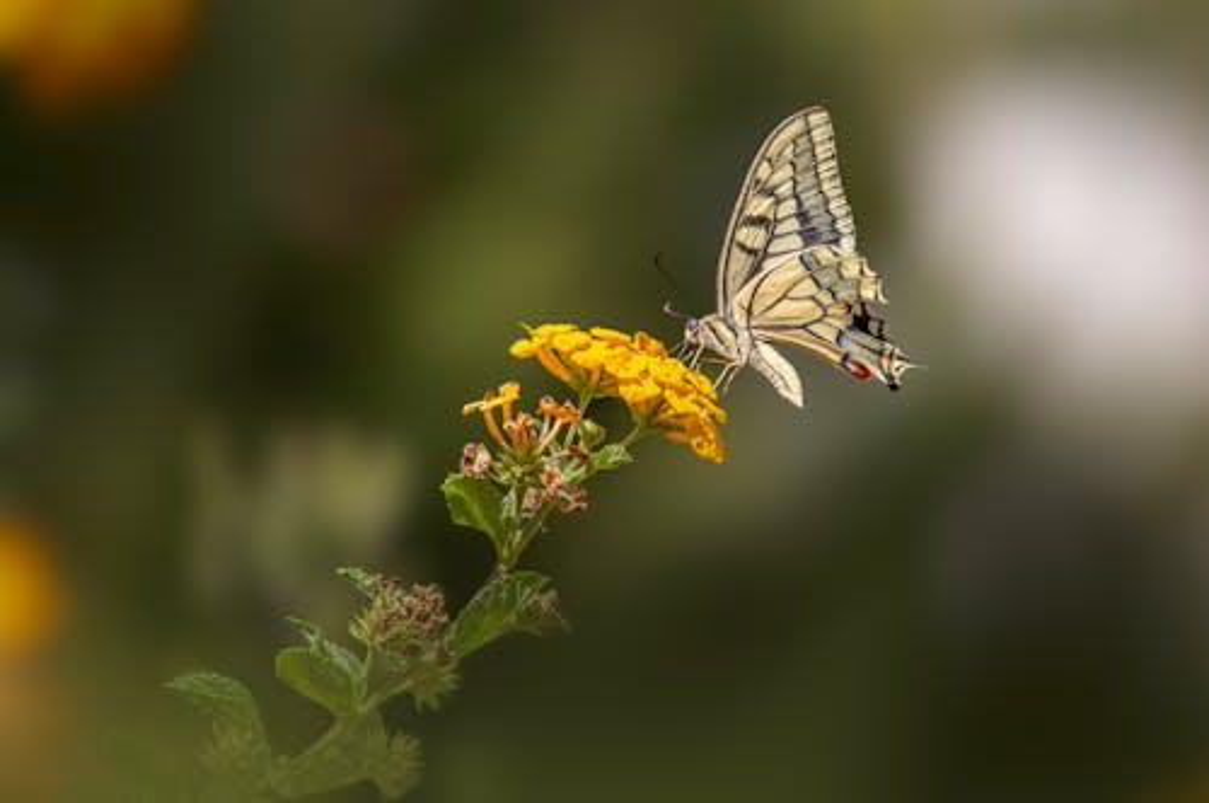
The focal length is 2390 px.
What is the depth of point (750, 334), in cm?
53.4
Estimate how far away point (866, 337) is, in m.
0.537
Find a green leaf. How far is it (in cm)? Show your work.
Position in the image: (506, 610)
Endpoints: (450, 637), (552, 591)
Size in the image = √((552 − 450)² + (637 − 591)²) = 112 px
Real size ≈ 1.9 cm
Depth = focal length × real size / size in the image = 2390 × 1.9 / 112 = 40.5 cm
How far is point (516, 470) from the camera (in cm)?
41.7
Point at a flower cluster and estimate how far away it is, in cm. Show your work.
Position in the image: (632, 380)
Endpoints: (530, 330), (724, 422)
Size in the image = √((724 − 530)² + (422 − 330)²) = 215 px
Real size ≈ 3.9 cm
Depth = focal length × real size / size in the image = 2390 × 3.9 / 215 = 43.4 cm
